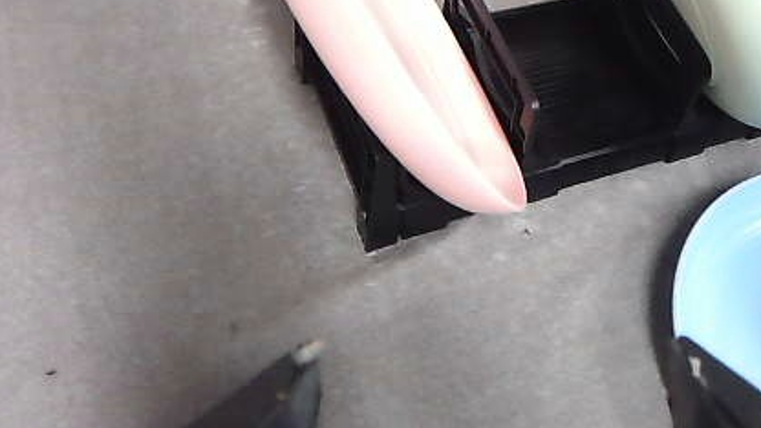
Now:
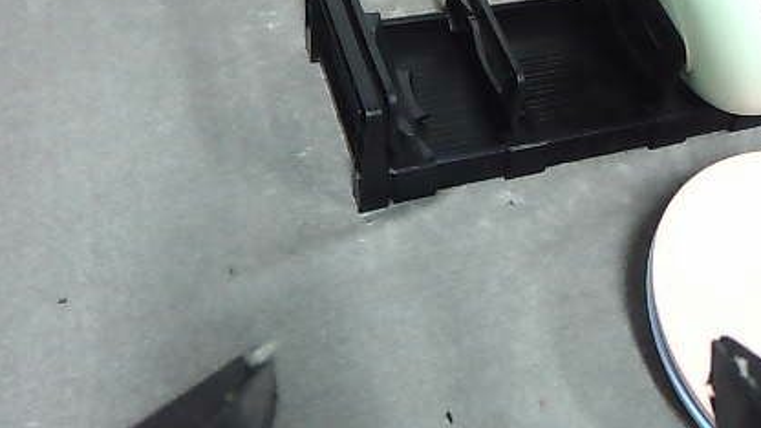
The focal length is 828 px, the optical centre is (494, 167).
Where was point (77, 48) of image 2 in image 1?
[45, 79]
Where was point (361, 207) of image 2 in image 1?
[367, 246]
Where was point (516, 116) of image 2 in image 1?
[528, 141]
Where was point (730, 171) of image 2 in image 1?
[756, 189]
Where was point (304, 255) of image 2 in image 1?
[310, 303]
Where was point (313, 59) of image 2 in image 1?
[305, 80]
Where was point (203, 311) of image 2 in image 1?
[206, 375]
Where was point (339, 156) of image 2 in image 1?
[340, 189]
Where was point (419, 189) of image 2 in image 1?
[429, 223]
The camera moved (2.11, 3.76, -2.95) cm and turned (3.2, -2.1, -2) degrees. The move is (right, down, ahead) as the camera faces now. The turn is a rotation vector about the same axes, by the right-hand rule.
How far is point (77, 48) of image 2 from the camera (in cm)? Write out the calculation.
Same point in image 1: (45, 79)
Lens distortion: small
Without the rotation = (45, 79) rotated by (-3.2, 2.1, 2) degrees = (88, 112)
Disparity in y = 112 - 48 = 64 px
Pixels from centre = 112 - 167 = -55 px
Depth = (focal length * move down - pixels from centre * move ahead) / disparity = (828 * 3.76 - (-55) * (-2.95)) / 64 = (3113.28 - 162.25) / 64 = 2951.03 / 64 = 46.1 cm
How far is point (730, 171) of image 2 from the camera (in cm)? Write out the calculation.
Same point in image 1: (756, 189)
Lens distortion: small
Without the rotation = (756, 189) rotated by (-3.2, 2.1, 2) degrees = (789, 246)
Disparity in y = 246 - 171 = 75 px
Pixels from centre = 246 - 167 = 79 px
Depth = (focal length * move down - pixels from centre * move ahead) / disparity = (828 * 3.76 - 79 * (-2.95)) / 75 = (3113.28 - (-233.05)) / 75 = 3346.33 / 75 = 44.6 cm
